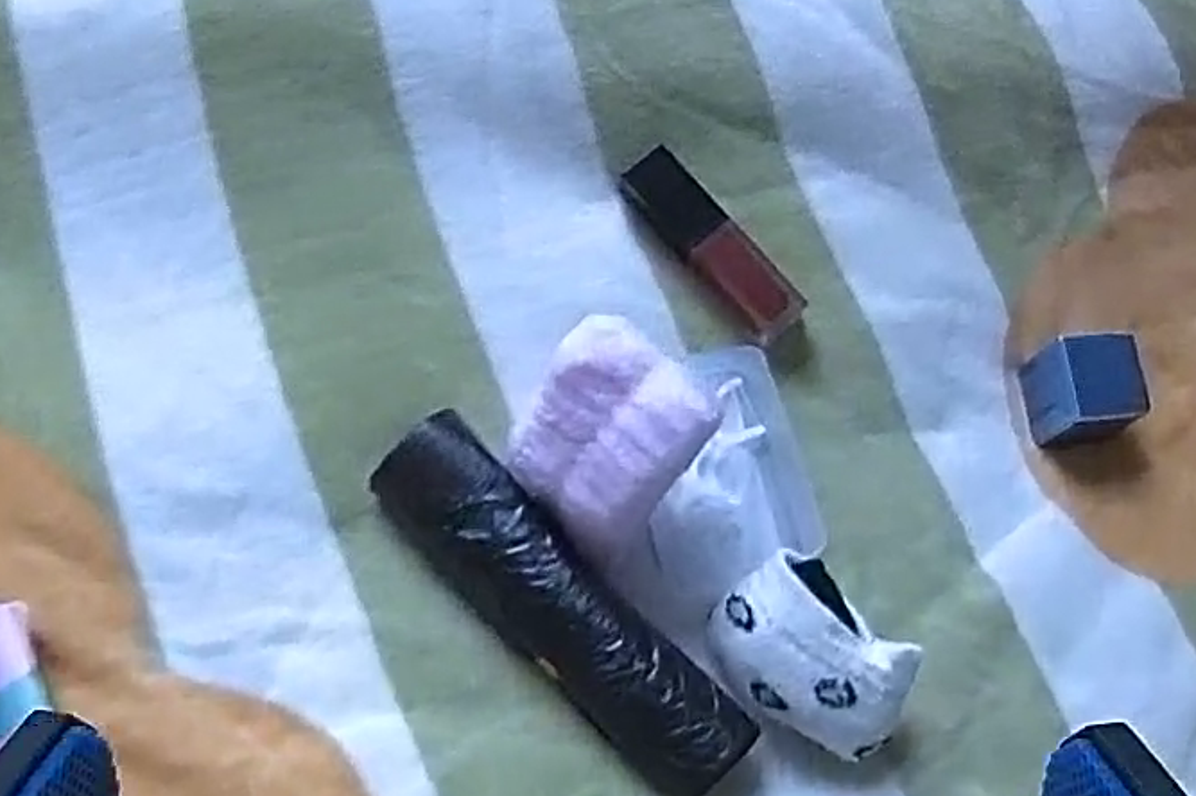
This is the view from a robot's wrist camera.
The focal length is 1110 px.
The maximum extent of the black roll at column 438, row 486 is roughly 148 millimetres.
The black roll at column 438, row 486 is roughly 35 millimetres across.
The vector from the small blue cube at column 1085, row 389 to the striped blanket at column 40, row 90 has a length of 418 millimetres.
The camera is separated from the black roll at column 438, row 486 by 352 millimetres.
